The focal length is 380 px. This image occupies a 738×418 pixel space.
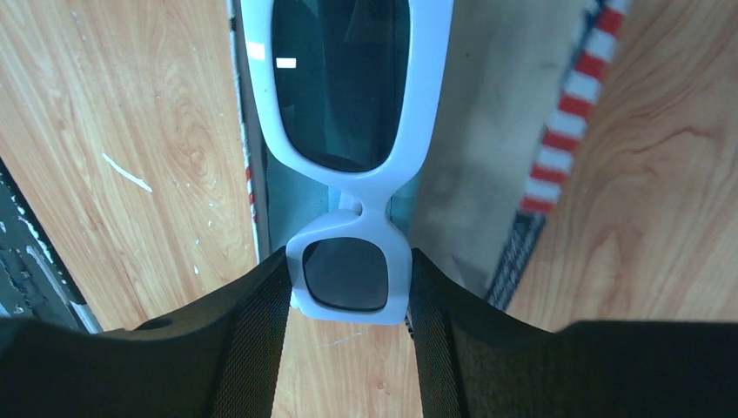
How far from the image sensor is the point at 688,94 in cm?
11.4

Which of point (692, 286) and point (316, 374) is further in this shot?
point (316, 374)

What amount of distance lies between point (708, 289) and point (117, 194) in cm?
29.9

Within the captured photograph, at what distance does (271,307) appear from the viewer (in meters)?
0.107

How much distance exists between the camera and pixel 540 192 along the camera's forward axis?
143 mm

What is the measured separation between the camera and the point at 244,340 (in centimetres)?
8.3

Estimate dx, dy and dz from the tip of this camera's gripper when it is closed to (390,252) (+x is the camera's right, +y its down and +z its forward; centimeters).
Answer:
(1.4, -0.5, -2.5)

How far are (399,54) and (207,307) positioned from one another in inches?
2.86

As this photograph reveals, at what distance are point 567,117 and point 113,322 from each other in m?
0.370

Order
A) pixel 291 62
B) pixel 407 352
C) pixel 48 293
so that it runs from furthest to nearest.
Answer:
pixel 48 293, pixel 407 352, pixel 291 62

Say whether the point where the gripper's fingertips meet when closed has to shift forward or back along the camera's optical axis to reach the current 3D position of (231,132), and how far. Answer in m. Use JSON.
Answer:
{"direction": "forward", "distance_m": 0.028}

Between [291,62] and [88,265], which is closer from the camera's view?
[291,62]

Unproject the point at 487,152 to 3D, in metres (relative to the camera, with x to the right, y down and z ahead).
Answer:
(0.048, -0.021, 0.146)

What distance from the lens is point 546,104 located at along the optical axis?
5.05 inches

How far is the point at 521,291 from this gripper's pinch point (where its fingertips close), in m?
0.082

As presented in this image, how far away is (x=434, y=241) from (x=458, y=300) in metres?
0.083

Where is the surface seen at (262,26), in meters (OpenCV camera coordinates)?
(-0.023, -0.040, 0.083)

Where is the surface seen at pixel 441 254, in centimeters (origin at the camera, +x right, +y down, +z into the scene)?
(3.6, 2.2, 17.6)

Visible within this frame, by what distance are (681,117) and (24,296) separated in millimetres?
483

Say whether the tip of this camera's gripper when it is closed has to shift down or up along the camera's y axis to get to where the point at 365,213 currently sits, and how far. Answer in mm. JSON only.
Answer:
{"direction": "up", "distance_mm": 17}

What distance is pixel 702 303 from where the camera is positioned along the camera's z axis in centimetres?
14.6

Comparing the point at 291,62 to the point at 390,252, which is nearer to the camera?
the point at 291,62

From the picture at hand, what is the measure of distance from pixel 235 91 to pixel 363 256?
95 millimetres

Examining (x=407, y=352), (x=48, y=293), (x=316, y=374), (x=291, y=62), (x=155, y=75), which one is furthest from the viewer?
(x=48, y=293)

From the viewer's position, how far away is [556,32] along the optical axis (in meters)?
0.116

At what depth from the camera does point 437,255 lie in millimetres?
177

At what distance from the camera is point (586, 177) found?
136mm
